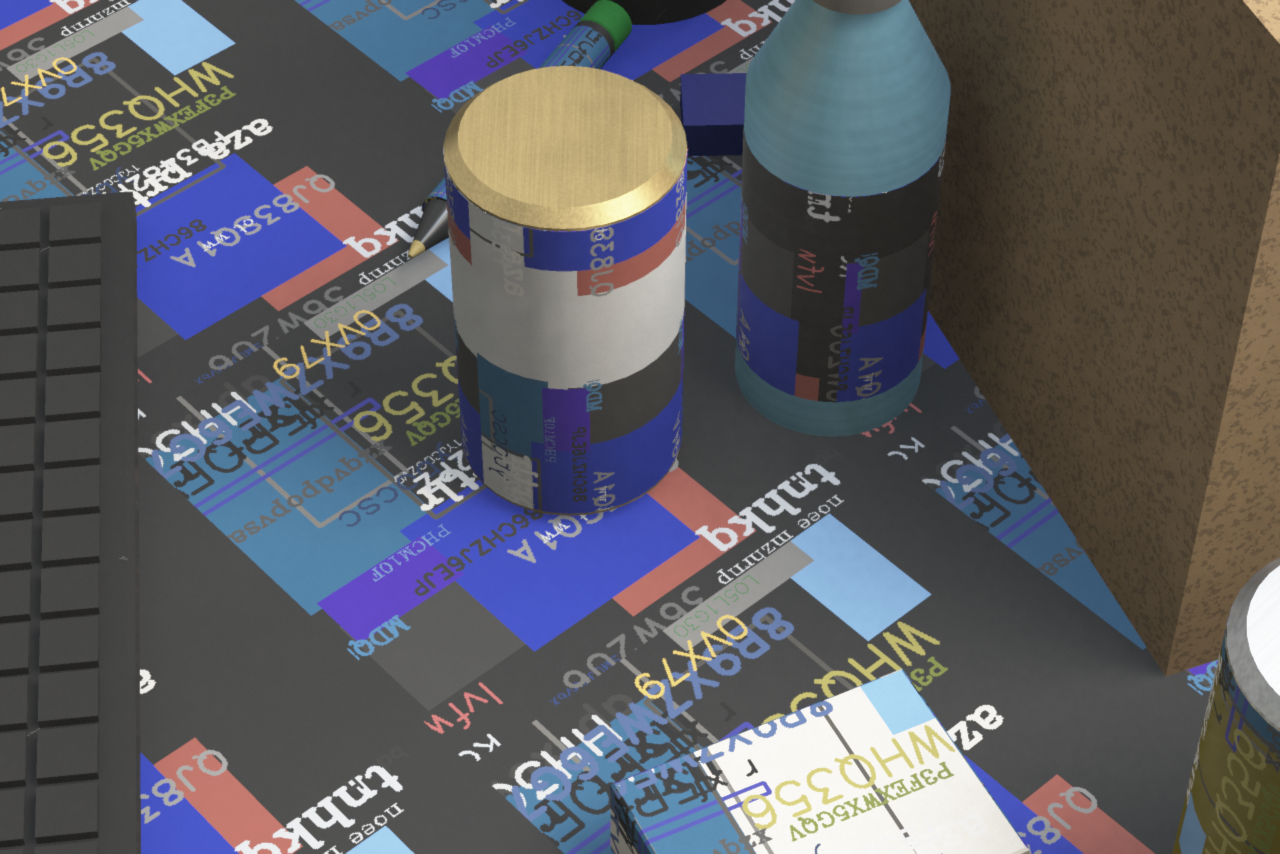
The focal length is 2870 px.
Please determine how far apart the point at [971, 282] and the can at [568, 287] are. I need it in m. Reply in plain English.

approx 0.150 meters

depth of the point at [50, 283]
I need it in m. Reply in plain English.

Its depth is about 0.888 meters.

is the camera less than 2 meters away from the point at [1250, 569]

yep

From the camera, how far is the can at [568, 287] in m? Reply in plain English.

About 0.772 meters from the camera.

